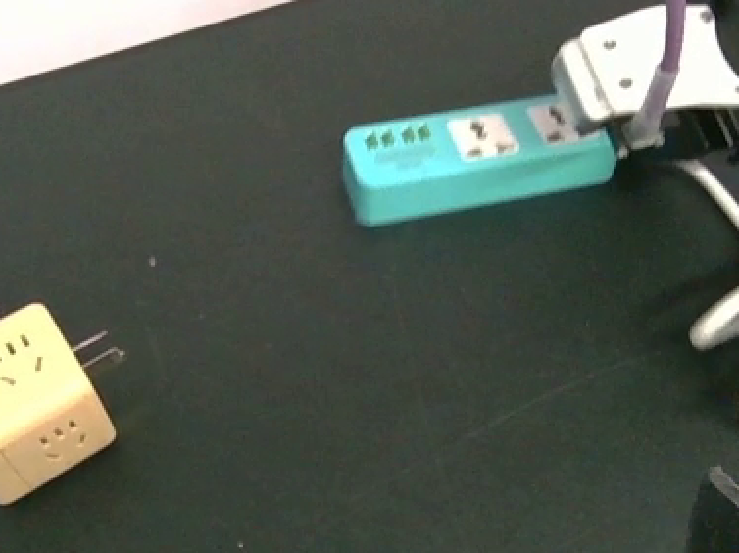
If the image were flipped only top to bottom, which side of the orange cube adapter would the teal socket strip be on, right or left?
right

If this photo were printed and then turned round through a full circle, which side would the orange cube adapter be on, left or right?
left

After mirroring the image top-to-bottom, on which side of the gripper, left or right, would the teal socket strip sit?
right

